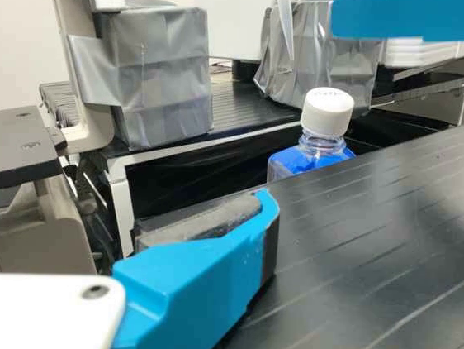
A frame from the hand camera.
[request] How wide is the white cap @ 329,106 where the fingers would close on it? I need it in inches.
[reply] Approx. 1.4 in.
